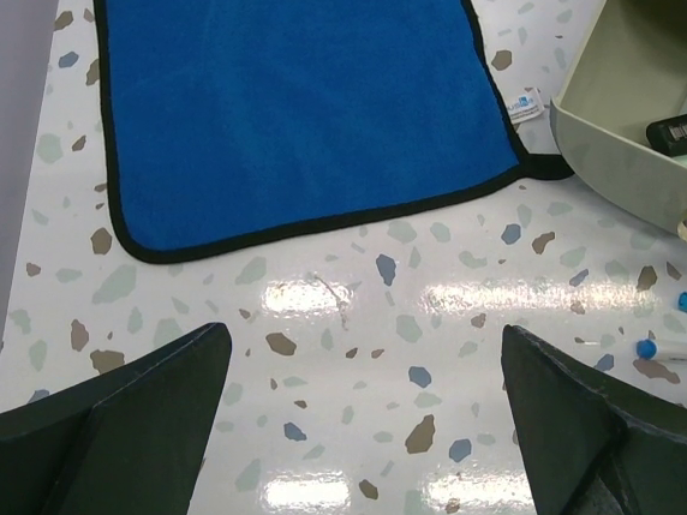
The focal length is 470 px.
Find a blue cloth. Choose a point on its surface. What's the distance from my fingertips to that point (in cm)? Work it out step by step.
Where the fingertips would meet: pixel (363, 333), depth ≈ 14.8 cm
Blue cloth: pixel (284, 101), depth ≈ 33.8 cm
Ahead = object depth - fingertip depth = 33.8 - 14.8 = 19.0 cm
Right of the fingertips ≈ -6.8 cm
Down from the fingertips ≈ -13.6 cm
Total distance = sqrt(ahead^2 + right^2 + down^2) = sqrt(19.0^2 + (-6.8)^2 + (-13.6)^2) = 24.3 cm
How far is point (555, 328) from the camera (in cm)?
30.9
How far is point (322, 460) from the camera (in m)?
0.291
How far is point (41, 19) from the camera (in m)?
0.357
